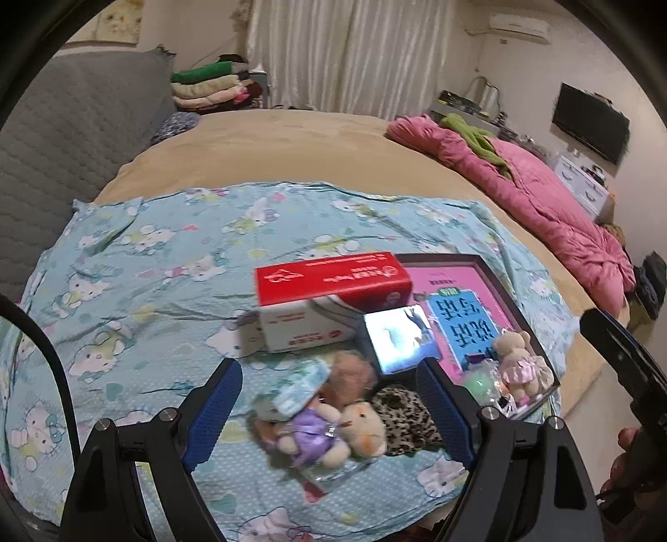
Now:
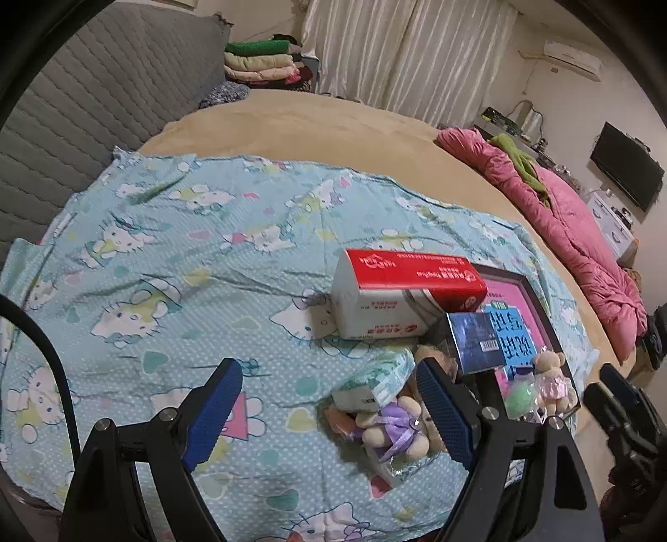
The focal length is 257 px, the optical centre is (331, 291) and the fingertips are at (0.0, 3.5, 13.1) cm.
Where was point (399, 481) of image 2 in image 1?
[326, 486]
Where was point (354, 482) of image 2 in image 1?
[285, 487]
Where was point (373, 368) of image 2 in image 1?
[280, 380]
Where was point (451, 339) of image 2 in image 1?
[369, 341]
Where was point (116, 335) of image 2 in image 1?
[86, 373]
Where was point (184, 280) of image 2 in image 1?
[134, 319]
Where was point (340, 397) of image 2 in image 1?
[258, 409]
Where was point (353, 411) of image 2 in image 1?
[272, 421]
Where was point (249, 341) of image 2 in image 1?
[186, 365]
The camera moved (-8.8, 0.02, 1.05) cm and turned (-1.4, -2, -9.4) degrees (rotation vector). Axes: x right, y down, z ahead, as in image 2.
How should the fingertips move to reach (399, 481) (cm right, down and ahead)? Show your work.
In image 1: (326, 486)
Lens distortion: too large to triangulate
Estimated depth ~ 17.6 cm
Right of the camera ~ 6.1 cm
Down from the camera ~ 16.9 cm
Offset = (right, down, depth) - fingertips = (6.1, 16.9, 17.6) - (0.0, 3.5, 13.1) = (6.1, 13.4, 4.5) cm
Between the fingers? no
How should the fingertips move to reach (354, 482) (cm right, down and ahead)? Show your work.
In image 1: (285, 487)
Lens distortion: too large to triangulate
Estimated depth ~ 18.8 cm
Right of the camera ~ 2.1 cm
Down from the camera ~ 17.6 cm
Offset = (right, down, depth) - fingertips = (2.1, 17.6, 18.8) - (0.0, 3.5, 13.1) = (2.1, 14.1, 5.7) cm
Between the fingers? no
